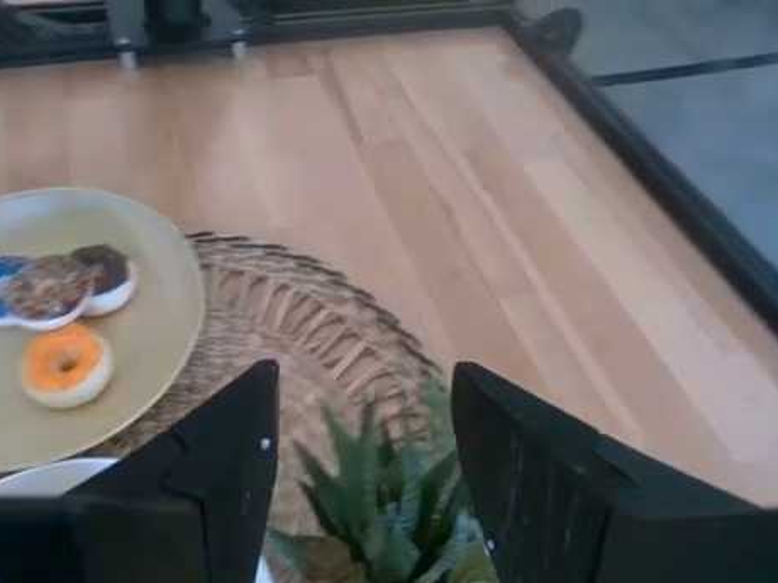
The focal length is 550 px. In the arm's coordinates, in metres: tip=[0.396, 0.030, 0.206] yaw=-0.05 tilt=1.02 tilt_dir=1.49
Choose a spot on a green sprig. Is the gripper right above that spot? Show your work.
Green sprig: pixel (380, 507)
Where the gripper would land: (330, 545)
Offset right in the picture ~ 0.020 m
Offset up in the picture ~ 0.017 m
Picture right, in the arm's axes = (cos(yaw), sin(yaw)) = (cos(-0.05), sin(-0.05)) = (0.999, -0.050)
Picture up, in the arm's axes = (-sin(yaw), cos(yaw)) = (0.050, 0.999)
Move = offset right * picture right + offset up * picture up = 0.020 * (0.999, -0.050) + 0.017 * (0.050, 0.999) = (0.021, 0.016) m
New position = tip + move = (0.396, 0.030) + (0.021, 0.016) = (0.417, 0.046) m
Distance to move = sqrt(0.021**2 + 0.016**2) = 0.026 m
Lined up (within 0.02 m)? 0.026 >= 0.02, so no
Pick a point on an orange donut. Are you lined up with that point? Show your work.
Orange donut: pixel (61, 366)
Where the gripper would land: (330, 545)
Offset right in the picture ~ -0.148 m
Offset up in the picture ~ 0.113 m
Picture right, in the arm's axes = (cos(yaw), sin(yaw)) = (cos(-0.05), sin(-0.05)) = (0.999, -0.050)
Picture up, in the arm's axes = (-sin(yaw), cos(yaw)) = (0.050, 0.999)
Move = offset right * picture right + offset up * picture up = -0.148 * (0.999, -0.050) + 0.113 * (0.050, 0.999) = (-0.142, 0.120) m
New position = tip + move = (0.396, 0.030) + (-0.142, 0.120) = (0.254, 0.150) m
Distance to move = sqrt((-0.142)**2 + 0.120**2) = 0.186 m
Lined up (within 0.02 m)? 0.186 >= 0.02, so no
